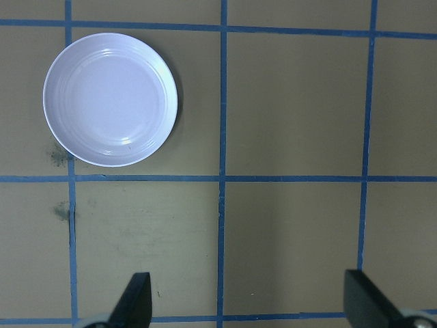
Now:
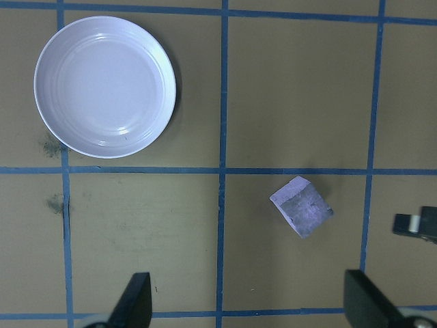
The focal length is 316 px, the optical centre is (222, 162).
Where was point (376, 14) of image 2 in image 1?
[368, 29]
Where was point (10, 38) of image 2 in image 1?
[21, 54]
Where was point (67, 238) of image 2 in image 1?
[73, 245]
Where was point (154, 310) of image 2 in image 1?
[156, 314]
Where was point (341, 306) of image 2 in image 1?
[341, 310]
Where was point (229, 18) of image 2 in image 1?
[228, 33]
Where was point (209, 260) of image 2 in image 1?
[210, 265]
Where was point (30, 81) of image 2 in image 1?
[39, 94]
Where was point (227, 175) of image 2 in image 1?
[226, 182]
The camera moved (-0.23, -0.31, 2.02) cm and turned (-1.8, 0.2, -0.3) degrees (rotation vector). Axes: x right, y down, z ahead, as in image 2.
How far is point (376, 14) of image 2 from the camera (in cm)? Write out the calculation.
In image 1: (368, 29)
Lens distortion: small
With the camera's turn undone = (368, 29) rotated by (1.8, -0.2, 0.3) degrees = (369, 18)
Parallax in x = 369 − 376 = -7 px, too small to triangulate
Depth ≈ 48.7 cm
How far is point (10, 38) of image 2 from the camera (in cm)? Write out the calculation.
In image 1: (21, 54)
Lens distortion: small
With the camera's turn undone = (21, 54) rotated by (1.8, -0.2, 0.3) degrees = (18, 41)
Parallax in x = 18 − 10 = 8 px, too small to triangulate
Depth ≈ 45.5 cm
